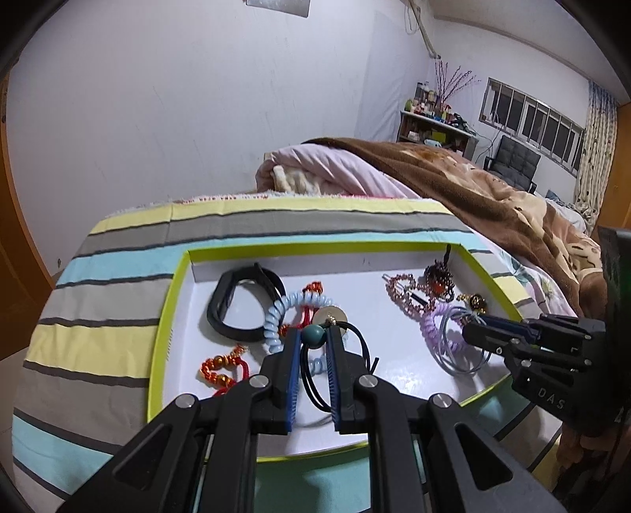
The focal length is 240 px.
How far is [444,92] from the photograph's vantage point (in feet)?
5.560

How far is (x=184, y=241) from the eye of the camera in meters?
0.232

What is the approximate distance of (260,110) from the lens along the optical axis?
1030 mm

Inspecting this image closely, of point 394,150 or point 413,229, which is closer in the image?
point 413,229

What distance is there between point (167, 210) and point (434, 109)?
2.611 metres

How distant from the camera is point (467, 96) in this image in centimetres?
156.3

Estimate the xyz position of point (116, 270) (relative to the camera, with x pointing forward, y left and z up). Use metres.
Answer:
(0.186, 0.196, 0.001)

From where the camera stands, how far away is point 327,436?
4.46 inches

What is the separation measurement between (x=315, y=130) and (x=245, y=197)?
4.296ft

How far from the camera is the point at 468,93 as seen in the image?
1538 millimetres

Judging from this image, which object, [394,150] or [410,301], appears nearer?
[410,301]

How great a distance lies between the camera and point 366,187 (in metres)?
0.491

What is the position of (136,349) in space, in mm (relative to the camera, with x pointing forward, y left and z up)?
(134, 126, -56)

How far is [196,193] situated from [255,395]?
123.0 cm

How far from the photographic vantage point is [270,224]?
10.58 inches

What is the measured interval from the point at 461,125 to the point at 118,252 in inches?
93.72

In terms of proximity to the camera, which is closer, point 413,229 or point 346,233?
point 346,233
